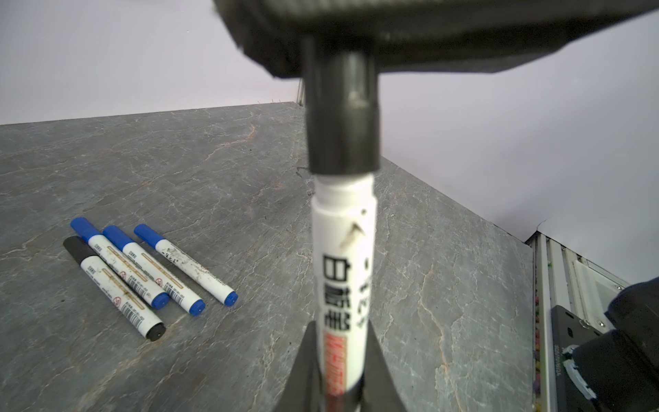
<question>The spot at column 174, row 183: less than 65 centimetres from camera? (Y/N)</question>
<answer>Y</answer>
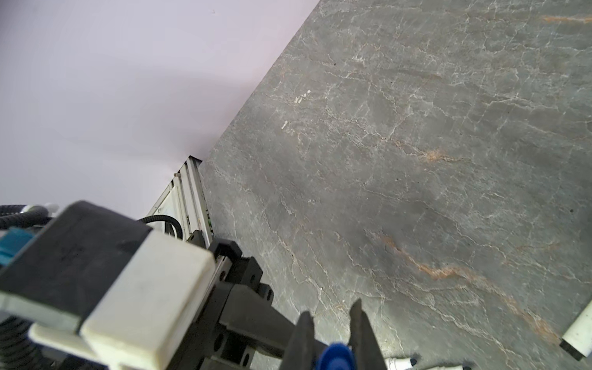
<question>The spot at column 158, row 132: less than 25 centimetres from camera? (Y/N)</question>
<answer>N</answer>
